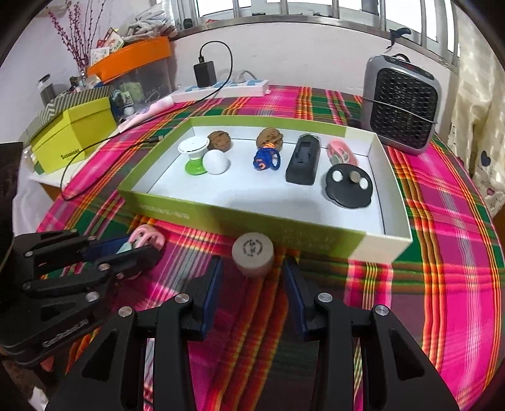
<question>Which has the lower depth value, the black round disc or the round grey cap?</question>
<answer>The round grey cap.</answer>
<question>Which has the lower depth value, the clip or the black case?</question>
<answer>The clip.</answer>
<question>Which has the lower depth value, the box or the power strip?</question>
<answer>The box.</answer>
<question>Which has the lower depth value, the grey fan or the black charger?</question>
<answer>The grey fan.</answer>
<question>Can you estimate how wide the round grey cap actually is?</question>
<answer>26 millimeters.</answer>
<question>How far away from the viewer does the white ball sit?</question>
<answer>185 millimeters.</answer>
